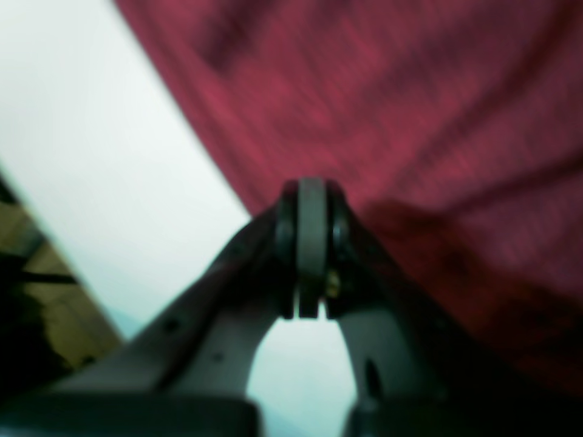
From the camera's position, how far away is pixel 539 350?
5.17 inches

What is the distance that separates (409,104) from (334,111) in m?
0.03

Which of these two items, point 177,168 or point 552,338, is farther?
point 177,168

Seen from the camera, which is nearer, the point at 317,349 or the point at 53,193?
the point at 317,349

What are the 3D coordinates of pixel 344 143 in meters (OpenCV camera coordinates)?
(0.024, -0.033, 0.147)

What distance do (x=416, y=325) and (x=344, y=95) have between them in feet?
0.35

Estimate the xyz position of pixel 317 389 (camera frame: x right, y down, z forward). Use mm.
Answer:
(18, 115, 219)

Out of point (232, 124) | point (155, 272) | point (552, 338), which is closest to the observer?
point (552, 338)

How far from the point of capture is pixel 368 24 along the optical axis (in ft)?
0.41

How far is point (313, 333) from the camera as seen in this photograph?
203 mm

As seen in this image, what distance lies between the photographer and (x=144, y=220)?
25.2 centimetres

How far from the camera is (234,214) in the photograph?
0.20 m

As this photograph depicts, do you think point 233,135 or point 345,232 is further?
point 233,135

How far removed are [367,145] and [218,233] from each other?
115 mm

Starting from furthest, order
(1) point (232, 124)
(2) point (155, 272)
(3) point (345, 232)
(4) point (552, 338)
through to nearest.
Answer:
(2) point (155, 272) → (1) point (232, 124) → (4) point (552, 338) → (3) point (345, 232)

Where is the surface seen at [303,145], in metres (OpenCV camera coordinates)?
(0.006, -0.035, 0.158)

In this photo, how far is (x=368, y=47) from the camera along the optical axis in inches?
5.02

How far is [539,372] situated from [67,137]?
0.34 m

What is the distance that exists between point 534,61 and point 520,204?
0.159ft

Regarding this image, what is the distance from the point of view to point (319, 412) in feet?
0.74

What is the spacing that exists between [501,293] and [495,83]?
0.271 ft

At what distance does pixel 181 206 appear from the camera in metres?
0.22

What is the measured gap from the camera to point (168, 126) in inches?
7.89
